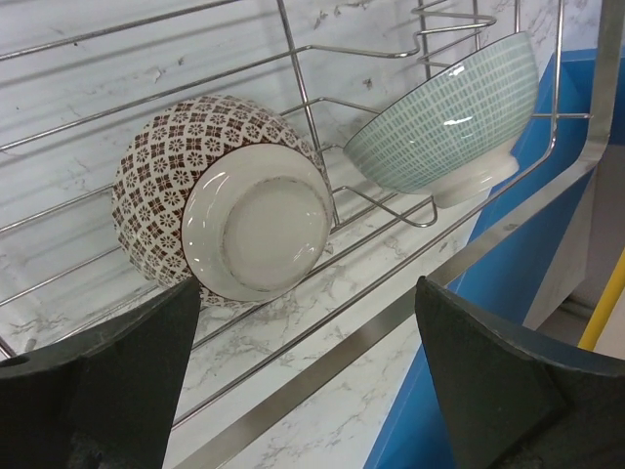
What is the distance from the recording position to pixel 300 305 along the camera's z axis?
0.305m

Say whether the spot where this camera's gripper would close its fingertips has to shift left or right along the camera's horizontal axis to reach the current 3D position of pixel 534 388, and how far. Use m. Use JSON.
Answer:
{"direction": "right", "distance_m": 0.044}

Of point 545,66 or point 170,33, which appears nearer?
point 170,33

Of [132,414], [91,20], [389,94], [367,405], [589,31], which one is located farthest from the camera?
[589,31]

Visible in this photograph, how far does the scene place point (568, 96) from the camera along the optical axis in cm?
42.5

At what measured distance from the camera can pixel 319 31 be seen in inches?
9.70

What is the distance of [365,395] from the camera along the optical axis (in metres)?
0.392

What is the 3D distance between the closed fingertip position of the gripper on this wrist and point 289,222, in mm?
32

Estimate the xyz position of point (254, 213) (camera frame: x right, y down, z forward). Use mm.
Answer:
(-23, -9, 156)

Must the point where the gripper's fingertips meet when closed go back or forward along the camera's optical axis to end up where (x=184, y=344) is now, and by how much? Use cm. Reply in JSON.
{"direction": "back", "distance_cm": 1.8}

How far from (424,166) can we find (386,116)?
0.031 metres

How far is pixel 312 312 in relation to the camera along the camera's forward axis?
316 millimetres

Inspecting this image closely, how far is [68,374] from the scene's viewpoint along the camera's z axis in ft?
0.228

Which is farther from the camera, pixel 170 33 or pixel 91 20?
pixel 170 33

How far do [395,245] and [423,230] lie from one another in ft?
0.121

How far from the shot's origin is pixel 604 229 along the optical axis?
58.7cm

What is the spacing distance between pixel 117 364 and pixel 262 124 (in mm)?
112

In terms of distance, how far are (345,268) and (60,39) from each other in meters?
0.237

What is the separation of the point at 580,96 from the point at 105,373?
0.536 m

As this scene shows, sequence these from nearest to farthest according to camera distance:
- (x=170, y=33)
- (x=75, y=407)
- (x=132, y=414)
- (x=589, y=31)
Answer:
(x=75, y=407)
(x=132, y=414)
(x=170, y=33)
(x=589, y=31)

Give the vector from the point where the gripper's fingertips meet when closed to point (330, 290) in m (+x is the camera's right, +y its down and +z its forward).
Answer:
(0.018, 0.025, 0.170)

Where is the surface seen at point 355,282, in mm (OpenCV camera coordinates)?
(39, 41, 334)

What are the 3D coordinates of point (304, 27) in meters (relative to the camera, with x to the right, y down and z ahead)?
(-0.004, -0.131, 0.239)

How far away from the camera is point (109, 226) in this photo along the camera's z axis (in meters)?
0.209

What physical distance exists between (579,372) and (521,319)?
1.794ft

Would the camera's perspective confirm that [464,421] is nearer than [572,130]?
Yes

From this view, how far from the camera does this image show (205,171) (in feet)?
0.500
